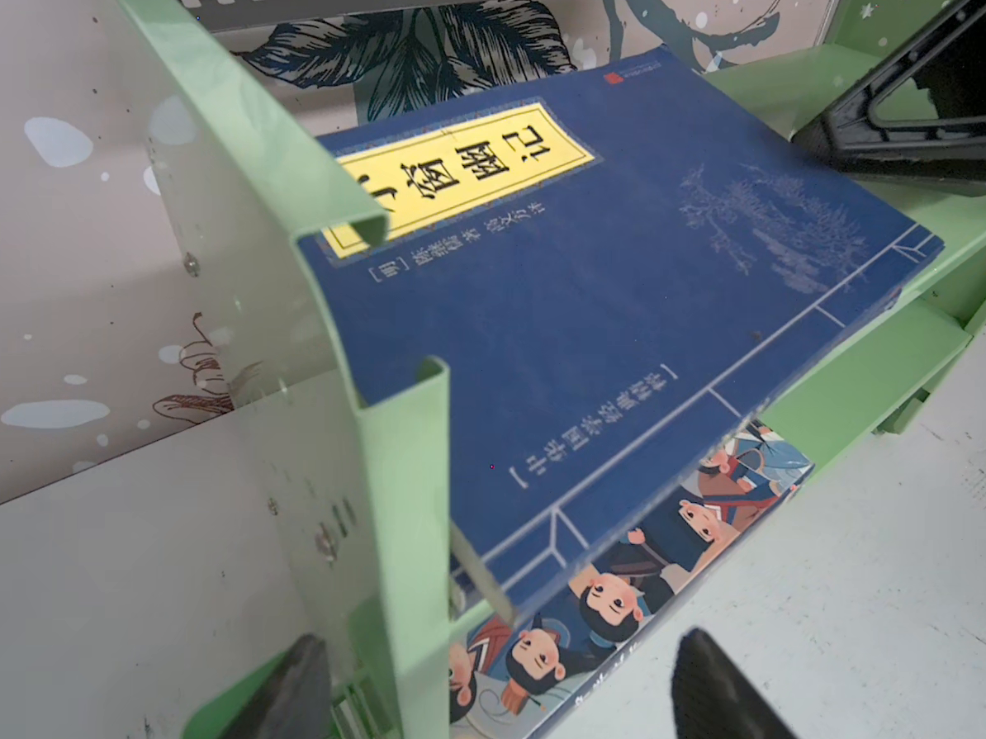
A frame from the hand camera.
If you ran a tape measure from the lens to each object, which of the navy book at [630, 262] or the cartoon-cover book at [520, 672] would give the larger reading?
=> the cartoon-cover book
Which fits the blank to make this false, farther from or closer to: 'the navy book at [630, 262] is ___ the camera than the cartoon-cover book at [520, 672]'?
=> farther from
